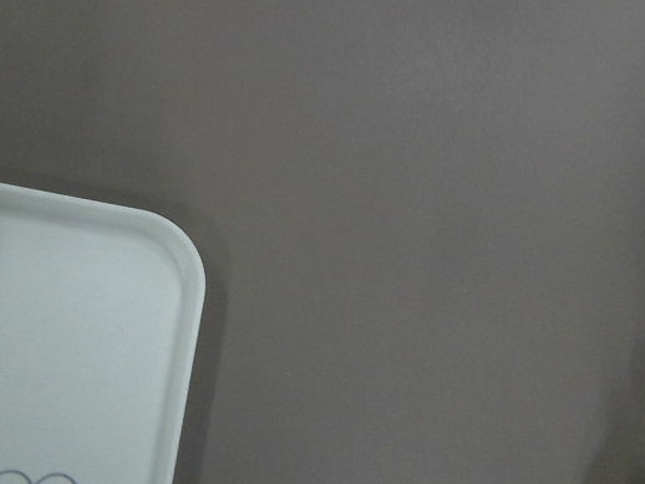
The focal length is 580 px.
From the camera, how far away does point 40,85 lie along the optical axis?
26.3cm

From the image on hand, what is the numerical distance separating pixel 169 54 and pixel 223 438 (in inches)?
7.41

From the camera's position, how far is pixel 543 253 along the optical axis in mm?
330

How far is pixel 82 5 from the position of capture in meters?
0.27

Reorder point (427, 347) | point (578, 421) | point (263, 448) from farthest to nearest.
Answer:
point (578, 421) → point (427, 347) → point (263, 448)

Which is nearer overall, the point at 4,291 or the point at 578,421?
the point at 4,291

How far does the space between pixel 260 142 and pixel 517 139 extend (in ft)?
0.48

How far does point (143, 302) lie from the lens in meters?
0.27

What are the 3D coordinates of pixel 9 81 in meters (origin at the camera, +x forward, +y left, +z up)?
(0.260, 0.144, 0.074)

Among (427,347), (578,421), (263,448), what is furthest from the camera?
(578,421)

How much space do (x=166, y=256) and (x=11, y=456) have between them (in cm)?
10.9

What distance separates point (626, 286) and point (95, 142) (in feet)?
0.99

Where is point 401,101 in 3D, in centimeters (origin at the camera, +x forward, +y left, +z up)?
(31.2, -4.2, 7.6)

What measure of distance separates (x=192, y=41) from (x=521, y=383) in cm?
25.0

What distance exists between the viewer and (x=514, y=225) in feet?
1.07

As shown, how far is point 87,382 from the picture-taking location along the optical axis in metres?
0.26

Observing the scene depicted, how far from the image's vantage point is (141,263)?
0.27m

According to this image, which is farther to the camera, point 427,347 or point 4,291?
point 427,347

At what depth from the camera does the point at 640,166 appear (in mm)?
351

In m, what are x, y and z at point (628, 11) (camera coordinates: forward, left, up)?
(0.356, -0.186, 0.140)

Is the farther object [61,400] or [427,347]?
[427,347]

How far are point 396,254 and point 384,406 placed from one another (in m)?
0.08

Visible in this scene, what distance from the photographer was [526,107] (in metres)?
0.33
